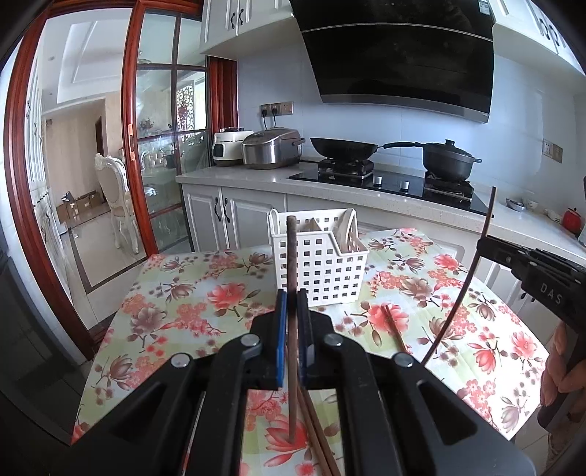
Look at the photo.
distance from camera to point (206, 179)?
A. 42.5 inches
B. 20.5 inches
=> A.
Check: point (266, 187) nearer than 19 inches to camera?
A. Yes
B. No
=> B.
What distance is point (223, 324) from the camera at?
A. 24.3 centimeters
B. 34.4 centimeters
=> B.
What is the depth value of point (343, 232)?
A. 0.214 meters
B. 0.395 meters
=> B.
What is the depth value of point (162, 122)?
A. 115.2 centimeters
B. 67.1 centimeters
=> A.
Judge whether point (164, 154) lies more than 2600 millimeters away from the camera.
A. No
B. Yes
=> A.
